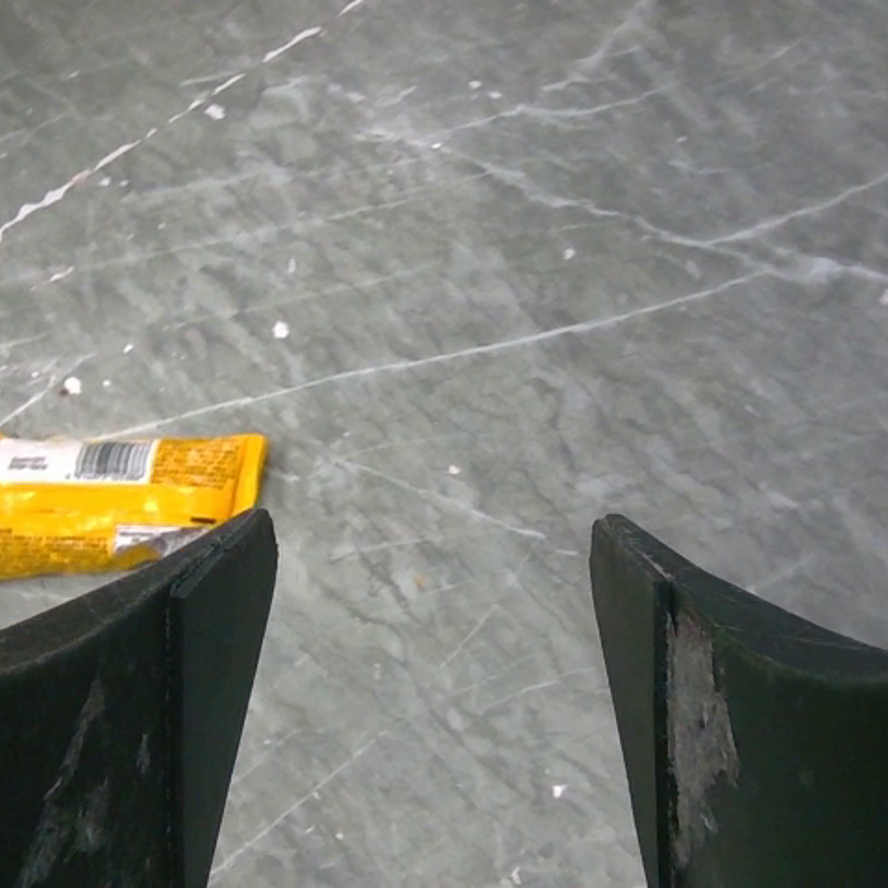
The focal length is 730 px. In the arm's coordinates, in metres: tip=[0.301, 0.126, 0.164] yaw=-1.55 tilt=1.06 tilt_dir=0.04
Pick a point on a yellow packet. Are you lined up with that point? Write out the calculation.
Yellow packet: at (28, 507)
Spot straight below the gripper: (463, 544)
Error right in the image ≈ -0.174 m
Error up in the image ≈ 0.014 m
Image right, in the arm's axes = (cos(yaw), sin(yaw)) = (cos(-1.55), sin(-1.55)) = (0.021, -1.000)
Image up, in the arm's axes = (-sin(yaw), cos(yaw)) = (1.000, 0.021)
Move = error right · image right + error up · image up = -0.174 · (0.021, -1.000) + 0.014 · (1.000, 0.021) = (0.010, 0.174) m
Goal = tip + move = (0.301, 0.126) + (0.010, 0.174) = (0.311, 0.300) m
Distance to move = √(0.010² + 0.174²) = 0.174 m
Lined up (within 0.02 m)? 0.174 ≥ 0.02, so no
